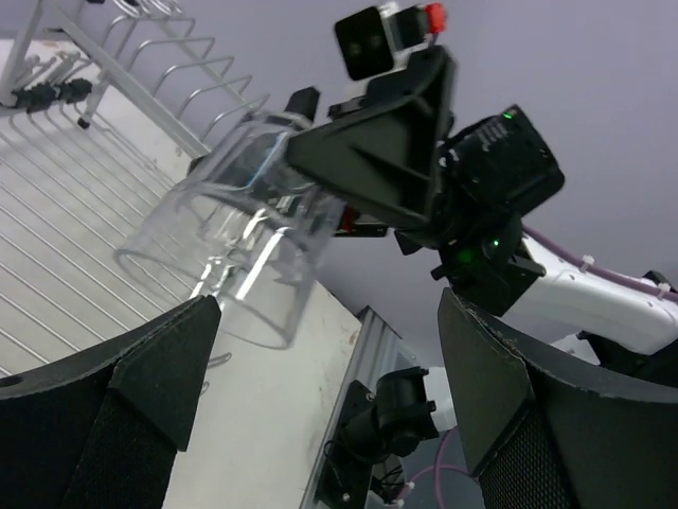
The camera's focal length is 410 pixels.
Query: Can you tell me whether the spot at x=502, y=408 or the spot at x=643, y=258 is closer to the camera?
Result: The nearer to the camera, of the spot at x=502, y=408 and the spot at x=643, y=258, is the spot at x=502, y=408.
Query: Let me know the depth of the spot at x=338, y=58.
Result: From the viewpoint of this photo, the spot at x=338, y=58 is 0.656 m away.
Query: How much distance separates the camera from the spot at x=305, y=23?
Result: Relative to the camera, the spot at x=305, y=23 sits at a depth of 0.645 m.
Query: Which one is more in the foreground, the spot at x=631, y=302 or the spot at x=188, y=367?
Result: Between the spot at x=631, y=302 and the spot at x=188, y=367, the one that comes first in depth is the spot at x=188, y=367.
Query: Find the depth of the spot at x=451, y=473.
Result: The spot at x=451, y=473 sits 0.692 m from the camera.
